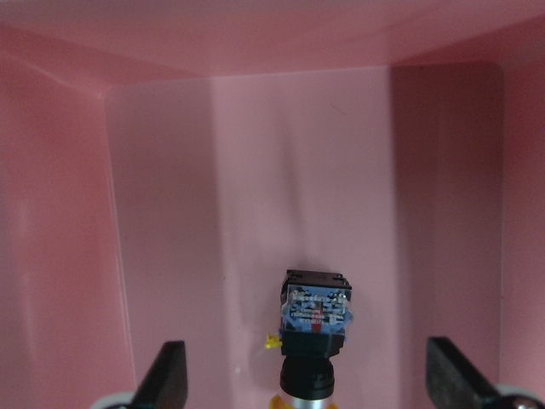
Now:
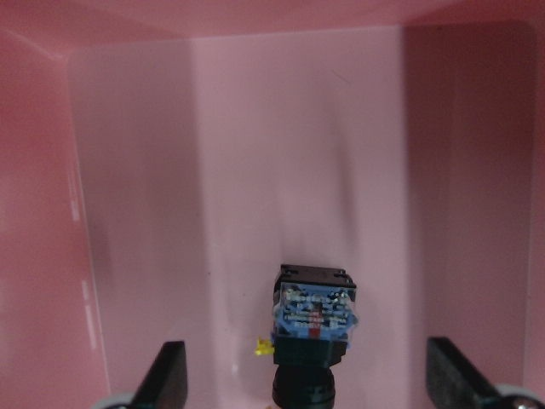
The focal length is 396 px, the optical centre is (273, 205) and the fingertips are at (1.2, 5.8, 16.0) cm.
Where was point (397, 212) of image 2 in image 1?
[386, 223]
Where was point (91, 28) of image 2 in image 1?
[128, 72]
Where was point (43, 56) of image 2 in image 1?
[85, 95]
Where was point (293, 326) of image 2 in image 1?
[298, 322]
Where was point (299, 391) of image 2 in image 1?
[303, 378]
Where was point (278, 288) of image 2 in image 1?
[285, 289]
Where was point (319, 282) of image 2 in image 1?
[320, 284]
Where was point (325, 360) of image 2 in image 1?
[326, 352]
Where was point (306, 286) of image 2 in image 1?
[309, 288]
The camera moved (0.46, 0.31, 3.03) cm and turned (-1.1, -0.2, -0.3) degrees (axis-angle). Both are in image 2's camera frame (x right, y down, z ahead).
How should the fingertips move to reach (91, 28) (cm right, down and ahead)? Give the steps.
Same point in image 1: (128, 72)
Lens distortion: small
Corrected for the turn = (128, 72) rotated by (1.1, 0.2, 0.3) degrees = (129, 63)
Parallax in x = 129 - 91 = 38 px
Pixels from centre = 129 - 273 = -144 px
Depth = (focal length × move right - pixels from centre × move ahead) / parallax = (396 × 0.46 - (-144) × 3.03) / 38 = (182.16 - (-436.32)) / 38 = 618.48 / 38 = 16.3 cm
Right of the camera = (x - centre x) × depth / focal length = (91 - 273) × 16.3 / 396 = -7.5 cm
Down from the camera = (y - centre y) × depth / focal length = (28 - 205) × 16.3 / 396 = -7.3 cm
From the fingertips = (right, down, depth) - fingertips = (-7.5, -7.3, 16.3) - (1.2, 5.8, 16.0) = (-8.7, -13.1, 0.3) cm
Between the fingers? no
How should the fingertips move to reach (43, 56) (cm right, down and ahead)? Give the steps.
Same point in image 1: (85, 95)
Lens distortion: small
Corrected for the turn = (85, 95) rotated by (1.1, 0.2, 0.3) degrees = (86, 86)
Parallax in x = 86 - 43 = 43 px
Pixels from centre = 86 - 273 = -187 px
Depth = (focal length × move right - pixels from centre × move ahead) / parallax = (396 × 0.46 - (-187) × 3.03) / 43 = (182.16 - (-566.61)) / 43 = 748.77 / 43 = 17.4 cm
Right of the camera = (x - centre x) × depth / focal length = (43 - 273) × 17.4 / 396 = -10.1 cm
Down from the camera = (y - centre y) × depth / focal length = (56 - 205) × 17.4 / 396 = -6.5 cm
From the fingertips = (right, down, depth) - fingertips = (-10.1, -6.5, 17.4) - (1.2, 5.8, 16.0) = (-11.3, -12.3, 1.4) cm
Between the fingers? no
